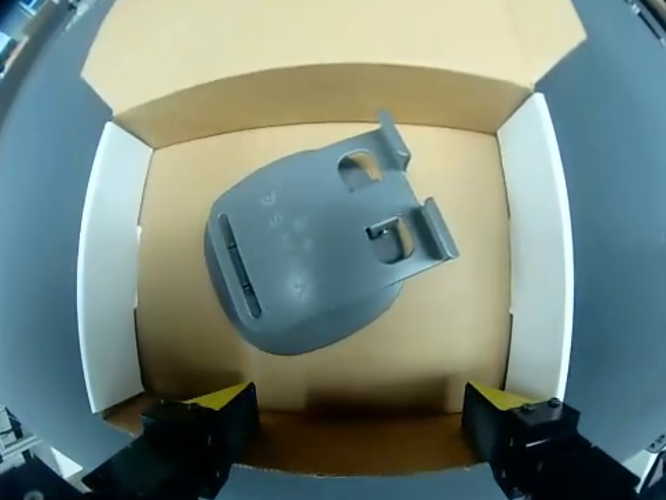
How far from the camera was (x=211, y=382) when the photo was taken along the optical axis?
0.455ft

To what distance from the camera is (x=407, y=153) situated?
11.8cm

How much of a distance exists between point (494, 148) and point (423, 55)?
7.2cm

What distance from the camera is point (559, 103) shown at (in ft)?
0.419

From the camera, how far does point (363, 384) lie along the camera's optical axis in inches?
5.13

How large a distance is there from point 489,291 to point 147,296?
19.3 centimetres

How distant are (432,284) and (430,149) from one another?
70 millimetres

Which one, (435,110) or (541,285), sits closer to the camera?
(541,285)

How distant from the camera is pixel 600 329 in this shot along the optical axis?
0.351 feet

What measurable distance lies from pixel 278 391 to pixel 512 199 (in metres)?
0.158

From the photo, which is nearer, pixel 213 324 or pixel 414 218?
pixel 414 218

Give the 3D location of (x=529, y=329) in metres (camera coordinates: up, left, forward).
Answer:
(-0.035, -0.092, 0.110)

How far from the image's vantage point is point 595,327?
0.354 ft

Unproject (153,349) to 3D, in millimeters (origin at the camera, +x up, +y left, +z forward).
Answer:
(-56, 112, 145)

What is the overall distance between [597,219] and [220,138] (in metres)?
0.225

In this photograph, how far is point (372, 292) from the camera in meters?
0.119

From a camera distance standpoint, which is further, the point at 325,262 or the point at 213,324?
the point at 213,324

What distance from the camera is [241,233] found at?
12.8 centimetres

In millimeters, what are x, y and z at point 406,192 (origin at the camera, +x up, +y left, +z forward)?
(26, -31, 121)

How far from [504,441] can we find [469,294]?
0.256 ft

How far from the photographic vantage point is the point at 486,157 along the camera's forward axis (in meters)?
0.139
